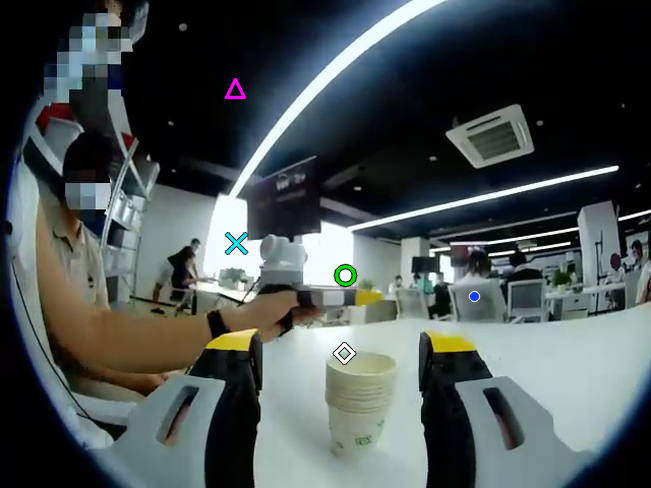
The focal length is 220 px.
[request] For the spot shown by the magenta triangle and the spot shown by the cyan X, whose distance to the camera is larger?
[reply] the spot shown by the cyan X
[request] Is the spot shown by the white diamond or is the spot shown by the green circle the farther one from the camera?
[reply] the spot shown by the green circle
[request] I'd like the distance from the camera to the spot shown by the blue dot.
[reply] approx. 1.28 metres
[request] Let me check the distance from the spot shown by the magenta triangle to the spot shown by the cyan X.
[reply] approx. 3.55 metres
